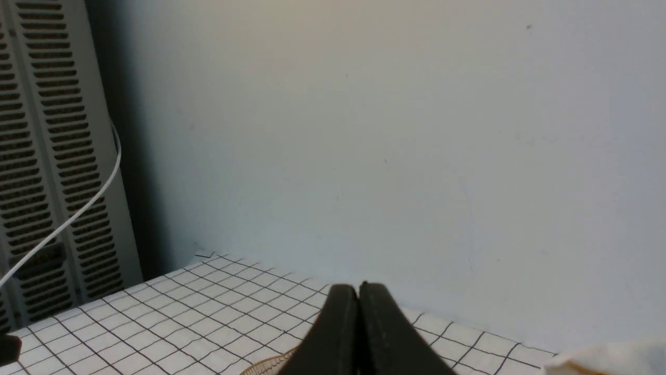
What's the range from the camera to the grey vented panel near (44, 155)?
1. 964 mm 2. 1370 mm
1
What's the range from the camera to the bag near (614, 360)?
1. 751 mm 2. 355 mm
2
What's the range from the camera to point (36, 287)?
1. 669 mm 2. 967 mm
2
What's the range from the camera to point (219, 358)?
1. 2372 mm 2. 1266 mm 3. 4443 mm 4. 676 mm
4
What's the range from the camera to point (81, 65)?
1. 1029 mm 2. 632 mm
1
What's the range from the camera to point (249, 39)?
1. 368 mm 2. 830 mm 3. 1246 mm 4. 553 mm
2
